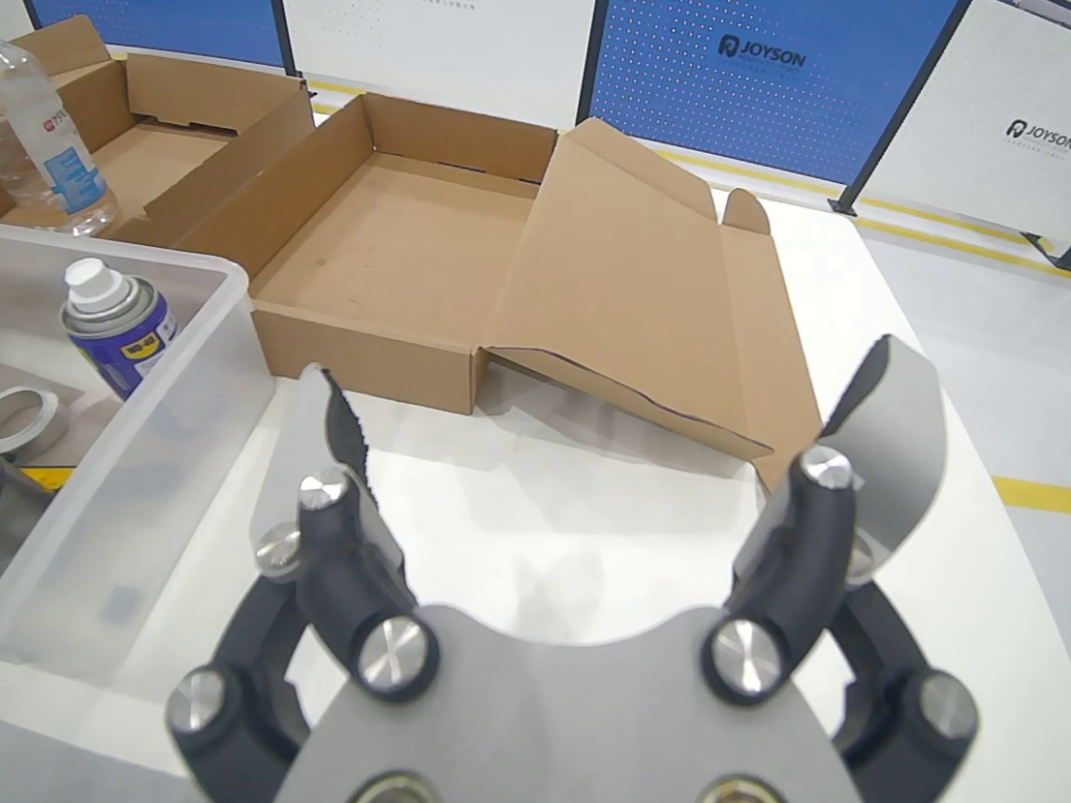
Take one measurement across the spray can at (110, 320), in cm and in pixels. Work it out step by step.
True span: about 4.3 cm
Edges: (79, 348), (152, 285)
Apparent span = sqrt((152 - 79)^2 + (348 - 285)^2) = 96 px
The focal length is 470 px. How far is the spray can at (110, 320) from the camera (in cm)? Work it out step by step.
Distance from the camera = focal length * true span / apparent span = 470 * 4.3 / 96 = 21.1 cm
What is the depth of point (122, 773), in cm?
16.9
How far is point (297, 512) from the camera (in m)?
0.081
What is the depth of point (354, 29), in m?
2.060
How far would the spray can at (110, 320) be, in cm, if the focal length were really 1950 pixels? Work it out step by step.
Distance from the camera = focal length * true span / apparent span = 1950 * 4.3 / 96 = 87.3 cm
